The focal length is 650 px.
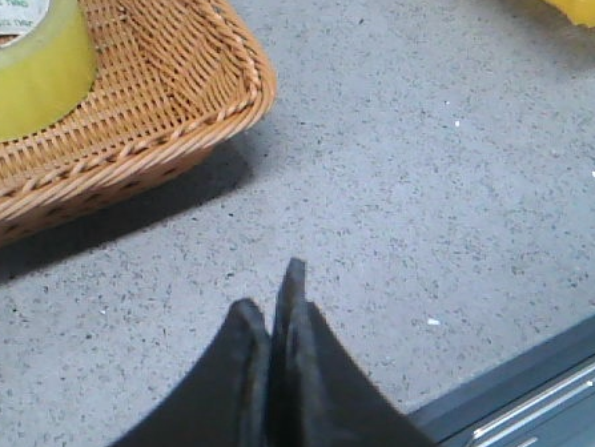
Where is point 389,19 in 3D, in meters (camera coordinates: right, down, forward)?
(0.063, -0.141, 0.449)

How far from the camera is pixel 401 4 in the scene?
1.506 ft

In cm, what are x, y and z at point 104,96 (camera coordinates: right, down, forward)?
(-11.6, -7.6, 38.7)

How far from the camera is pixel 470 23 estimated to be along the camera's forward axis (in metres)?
0.447

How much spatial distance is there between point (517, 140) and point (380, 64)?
0.329 feet

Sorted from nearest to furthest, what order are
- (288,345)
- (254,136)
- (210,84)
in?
(288,345), (210,84), (254,136)

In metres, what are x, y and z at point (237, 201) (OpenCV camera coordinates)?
(-0.033, -0.012, 0.356)

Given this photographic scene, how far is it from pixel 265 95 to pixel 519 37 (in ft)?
0.707

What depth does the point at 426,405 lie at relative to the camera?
29.4 centimetres

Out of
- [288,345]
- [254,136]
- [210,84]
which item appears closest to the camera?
[288,345]

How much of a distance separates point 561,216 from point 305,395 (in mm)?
304

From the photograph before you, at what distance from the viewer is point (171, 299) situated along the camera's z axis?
1.053ft

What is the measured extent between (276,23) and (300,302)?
14.53 inches

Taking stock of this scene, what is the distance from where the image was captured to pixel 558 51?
43.0cm

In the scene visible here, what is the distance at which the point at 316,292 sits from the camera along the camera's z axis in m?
0.325

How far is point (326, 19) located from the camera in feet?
1.478

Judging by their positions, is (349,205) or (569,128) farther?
(569,128)

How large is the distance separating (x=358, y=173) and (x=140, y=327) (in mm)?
147

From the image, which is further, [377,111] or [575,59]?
[575,59]

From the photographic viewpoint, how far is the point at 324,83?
41.2cm

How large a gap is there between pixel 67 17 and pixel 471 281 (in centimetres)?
25.4

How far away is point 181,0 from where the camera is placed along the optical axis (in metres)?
0.372

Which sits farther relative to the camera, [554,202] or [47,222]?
[554,202]
